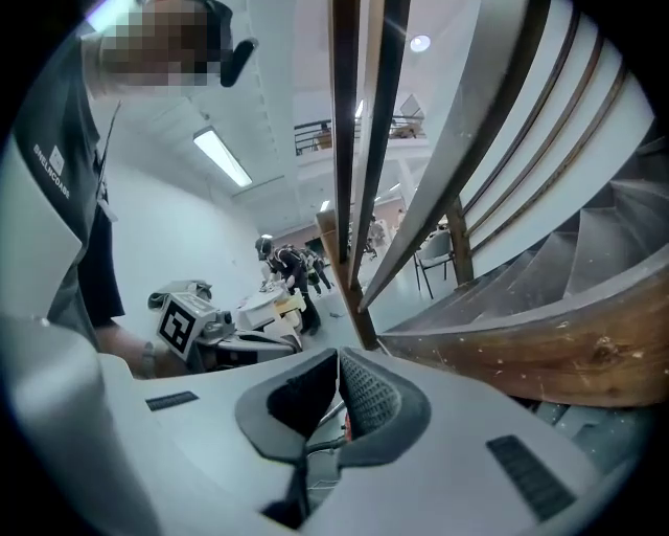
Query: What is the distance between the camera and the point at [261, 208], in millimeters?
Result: ~3523 mm
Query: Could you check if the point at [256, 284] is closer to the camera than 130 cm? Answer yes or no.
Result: No
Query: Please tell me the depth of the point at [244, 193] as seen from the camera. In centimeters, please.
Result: ~291.9 cm
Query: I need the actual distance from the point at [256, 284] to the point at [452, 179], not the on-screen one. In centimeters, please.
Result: ~306.7 cm
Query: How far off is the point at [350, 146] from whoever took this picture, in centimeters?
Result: ~42.5 cm
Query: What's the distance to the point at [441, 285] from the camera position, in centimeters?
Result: ~206.2 cm
